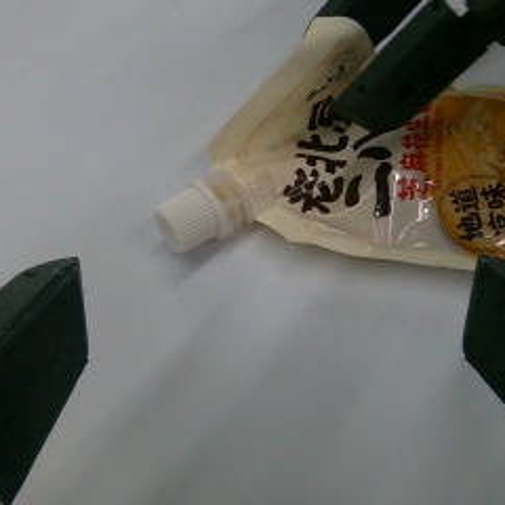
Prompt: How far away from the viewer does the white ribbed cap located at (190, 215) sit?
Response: 14.2 cm

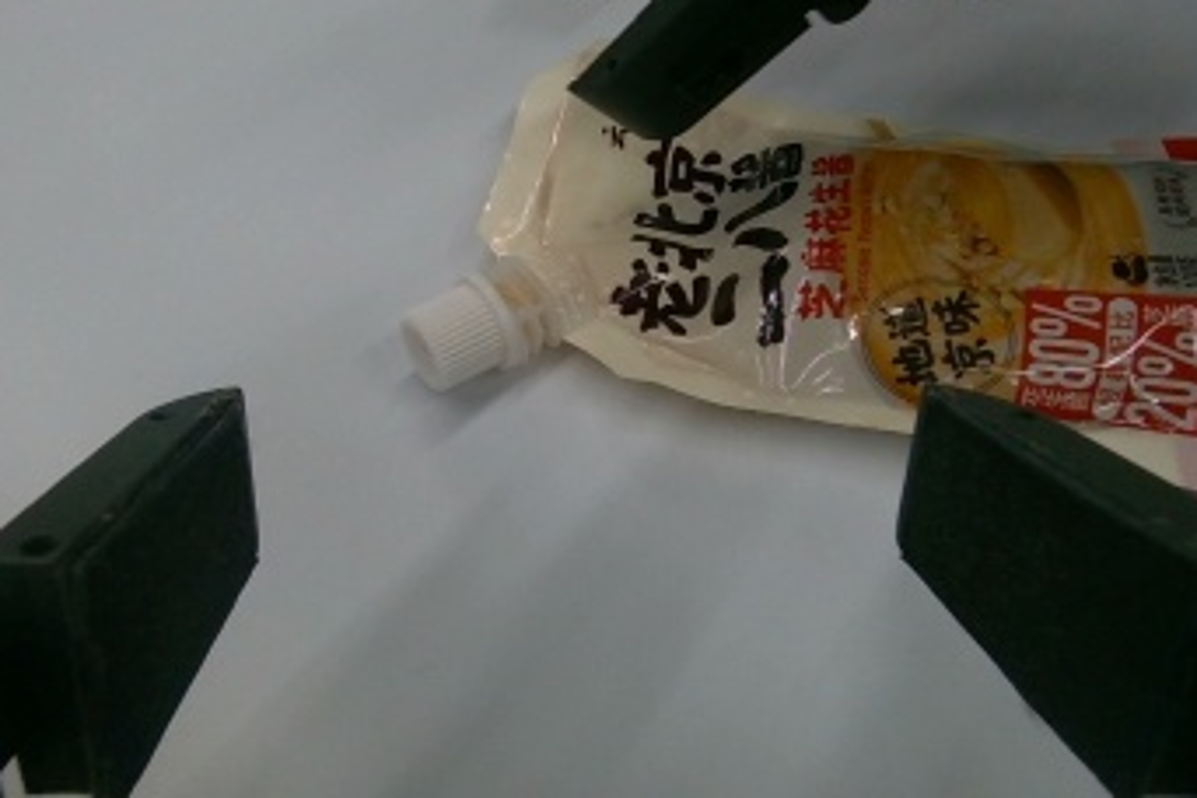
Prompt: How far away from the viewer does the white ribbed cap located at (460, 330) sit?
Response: 14.6 cm

